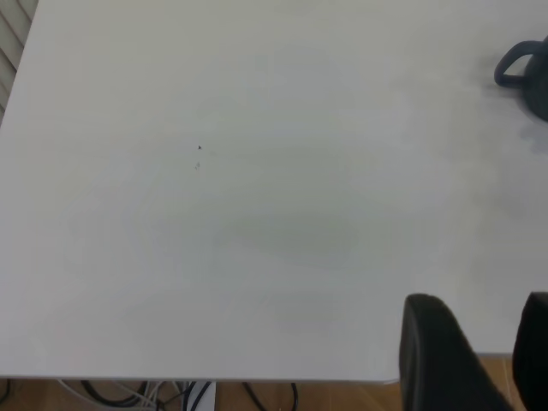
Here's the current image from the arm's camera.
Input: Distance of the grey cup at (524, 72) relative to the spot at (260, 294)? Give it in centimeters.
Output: About 37.0 centimetres
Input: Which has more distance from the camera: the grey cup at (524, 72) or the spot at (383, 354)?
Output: The grey cup at (524, 72)
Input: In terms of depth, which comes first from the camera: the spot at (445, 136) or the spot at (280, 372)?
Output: The spot at (280, 372)
